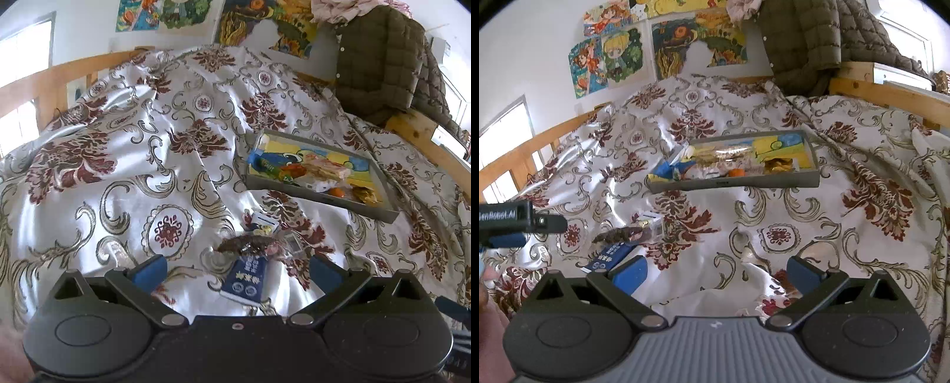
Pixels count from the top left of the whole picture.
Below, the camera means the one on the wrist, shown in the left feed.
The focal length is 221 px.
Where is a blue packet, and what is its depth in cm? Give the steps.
Pixel: (247, 281)
Edges: (226, 276), (263, 282)
Apparent size = √((263 − 226)² + (282 − 276)²) = 37 px
Physical size ≈ 4.5 cm
Depth = focal length × physical size ÷ apparent size = 221 × 4.5 ÷ 37 = 26.9 cm
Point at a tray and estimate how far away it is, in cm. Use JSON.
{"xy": [321, 198], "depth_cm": 40.8}
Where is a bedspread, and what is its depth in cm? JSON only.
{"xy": [117, 165], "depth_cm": 28.8}
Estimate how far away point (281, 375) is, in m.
0.039
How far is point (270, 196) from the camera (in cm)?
39.9
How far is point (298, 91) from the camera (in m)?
0.729
